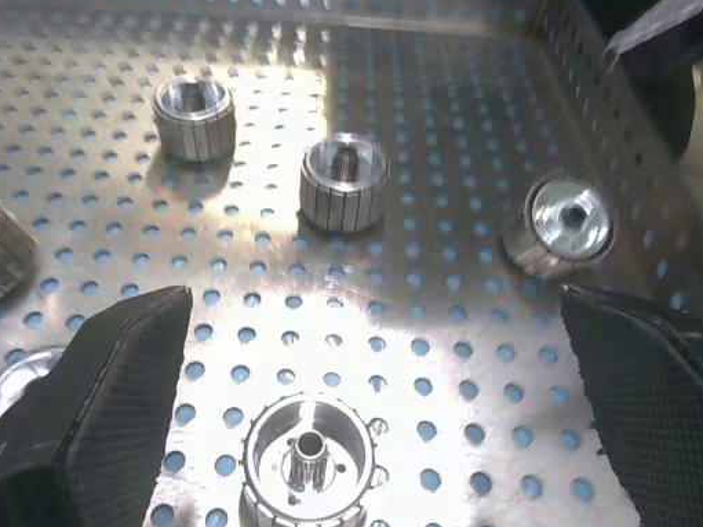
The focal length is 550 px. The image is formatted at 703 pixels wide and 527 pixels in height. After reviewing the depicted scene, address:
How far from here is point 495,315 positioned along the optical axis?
0.202 m

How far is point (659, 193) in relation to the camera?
216mm

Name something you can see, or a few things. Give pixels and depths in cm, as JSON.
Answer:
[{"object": "roller", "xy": [309, 464], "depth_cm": 13.4}]

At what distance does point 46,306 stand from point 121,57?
0.171m

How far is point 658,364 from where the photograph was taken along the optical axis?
77 millimetres

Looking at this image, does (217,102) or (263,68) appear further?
(263,68)

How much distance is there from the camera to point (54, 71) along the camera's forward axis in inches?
11.02

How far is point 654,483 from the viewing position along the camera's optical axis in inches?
3.03

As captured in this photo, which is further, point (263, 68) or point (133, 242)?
point (263, 68)

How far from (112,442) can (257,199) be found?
6.77 inches

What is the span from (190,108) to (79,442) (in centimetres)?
21.4

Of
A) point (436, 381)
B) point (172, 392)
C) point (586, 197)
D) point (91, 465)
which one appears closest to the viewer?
point (91, 465)

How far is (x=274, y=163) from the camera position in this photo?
0.800 feet

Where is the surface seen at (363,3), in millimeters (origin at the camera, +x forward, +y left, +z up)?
(341, -7, 167)

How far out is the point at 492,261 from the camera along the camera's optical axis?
0.717ft

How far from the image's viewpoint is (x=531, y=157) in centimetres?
26.1

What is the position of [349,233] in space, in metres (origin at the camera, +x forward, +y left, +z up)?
(0.221, 0.001, 0.012)

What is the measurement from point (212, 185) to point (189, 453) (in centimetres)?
11.8
